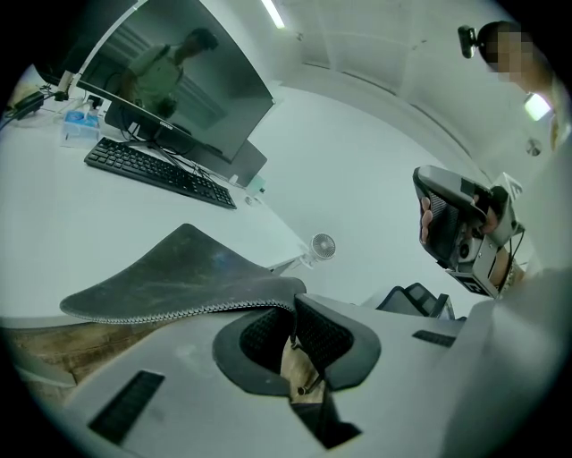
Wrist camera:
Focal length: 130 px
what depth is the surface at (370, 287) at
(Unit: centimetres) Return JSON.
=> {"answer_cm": 121.6}
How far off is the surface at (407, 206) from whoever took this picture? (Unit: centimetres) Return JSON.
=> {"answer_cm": 113.7}
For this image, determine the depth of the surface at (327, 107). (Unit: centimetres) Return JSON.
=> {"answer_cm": 156.0}
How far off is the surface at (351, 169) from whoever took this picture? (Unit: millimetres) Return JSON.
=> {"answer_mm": 1385}
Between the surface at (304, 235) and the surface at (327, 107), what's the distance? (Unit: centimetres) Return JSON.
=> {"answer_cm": 189.5}
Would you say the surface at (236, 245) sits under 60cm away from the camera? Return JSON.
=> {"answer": true}
